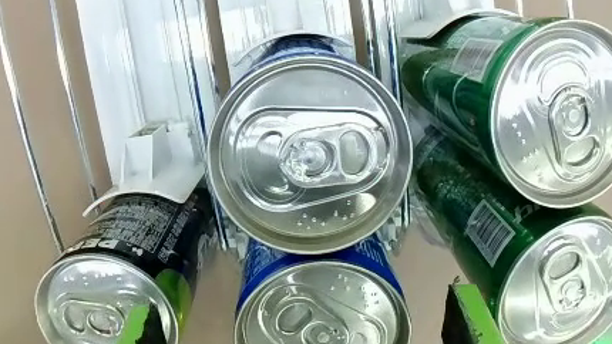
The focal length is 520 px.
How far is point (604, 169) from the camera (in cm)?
12.4
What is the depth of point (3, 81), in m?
0.27
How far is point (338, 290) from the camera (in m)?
0.14
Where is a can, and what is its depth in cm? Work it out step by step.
Position in the image: (323, 321)
Edge pixels: (236, 324), (409, 318)
Size in pixels = √((409 − 236)² + (324 − 318)²) = 173 px
Physical size ≈ 5.0 cm
Distance = focal length × physical size / size in pixels = 520 × 5.0 / 173 = 15.0 cm
